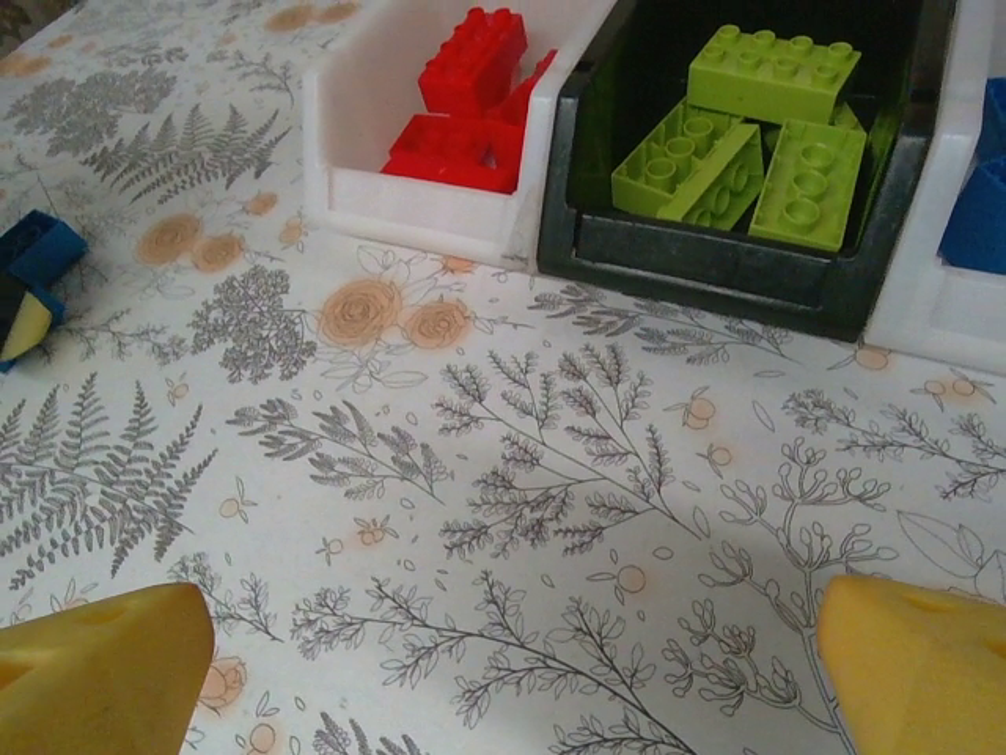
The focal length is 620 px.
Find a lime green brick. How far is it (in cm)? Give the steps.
Position in the image: (760, 77)
Opposite edges: (690, 64), (842, 87)
Span in pixels = √((842 - 690)² + (87 - 64)²) = 154 px
True span ≈ 6.3 cm
Distance from the camera = focal length × true span / span in pixels = 620 × 6.3 / 154 = 25.4 cm
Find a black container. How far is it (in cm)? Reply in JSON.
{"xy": [631, 77], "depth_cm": 25.8}
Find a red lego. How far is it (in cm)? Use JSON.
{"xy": [469, 77], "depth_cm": 30.0}
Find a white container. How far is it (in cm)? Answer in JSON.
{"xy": [362, 90], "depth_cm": 28.7}
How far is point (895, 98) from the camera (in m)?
0.205
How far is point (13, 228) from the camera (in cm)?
34.4
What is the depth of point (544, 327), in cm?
26.6
